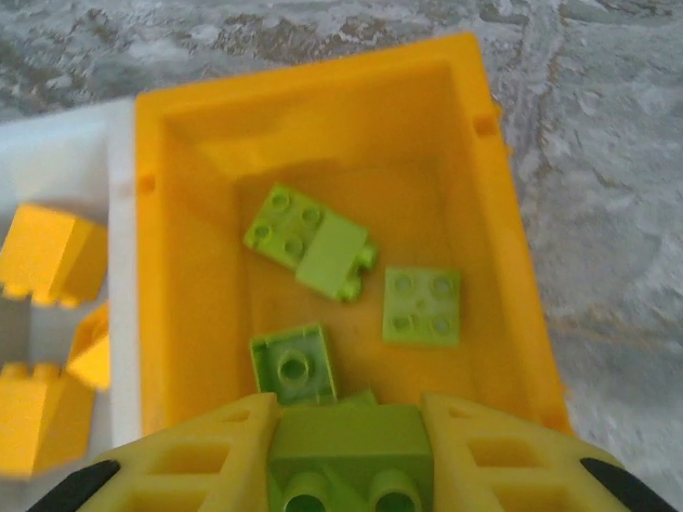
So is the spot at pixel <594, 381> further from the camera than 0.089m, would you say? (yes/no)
yes

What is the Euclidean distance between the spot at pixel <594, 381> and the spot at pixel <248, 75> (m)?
0.189m

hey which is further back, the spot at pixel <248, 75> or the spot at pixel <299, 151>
the spot at pixel <299, 151>

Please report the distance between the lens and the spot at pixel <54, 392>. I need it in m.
0.184m

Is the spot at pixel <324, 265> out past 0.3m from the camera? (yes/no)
no

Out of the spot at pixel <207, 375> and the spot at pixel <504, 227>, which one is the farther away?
the spot at pixel <207, 375>

